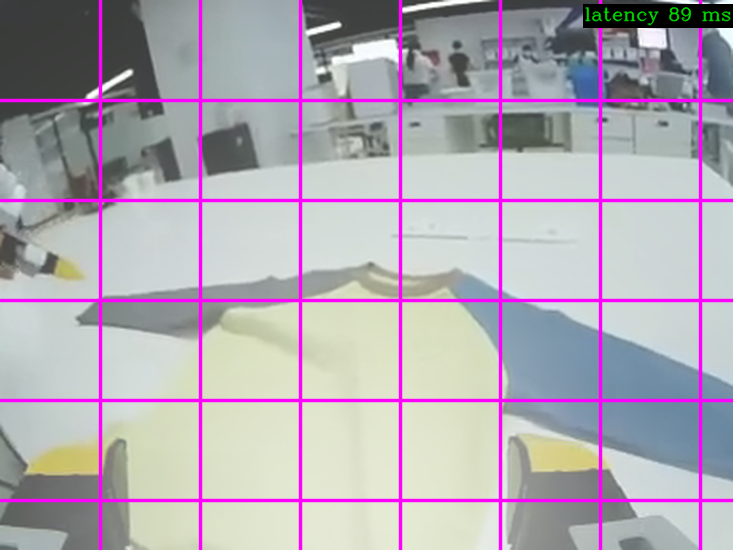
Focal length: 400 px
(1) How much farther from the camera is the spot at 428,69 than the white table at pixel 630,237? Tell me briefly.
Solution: By about 12.4 ft.
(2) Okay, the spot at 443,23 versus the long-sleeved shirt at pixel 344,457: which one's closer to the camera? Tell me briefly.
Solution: The nearer one is the long-sleeved shirt at pixel 344,457.
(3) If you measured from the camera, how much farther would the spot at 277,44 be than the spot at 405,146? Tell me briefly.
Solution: Around 1.5 ft, I think.
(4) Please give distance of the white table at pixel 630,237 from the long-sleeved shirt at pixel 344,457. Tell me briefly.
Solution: ~1.6 ft
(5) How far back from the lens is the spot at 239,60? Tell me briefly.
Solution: 8.5 ft, roughly.
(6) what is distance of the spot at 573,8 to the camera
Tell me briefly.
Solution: Its depth is about 18.5 ft.
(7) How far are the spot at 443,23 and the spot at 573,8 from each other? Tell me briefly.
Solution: Close to 8.7 ft.
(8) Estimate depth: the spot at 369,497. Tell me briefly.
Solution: I'd say 0.7 ft.
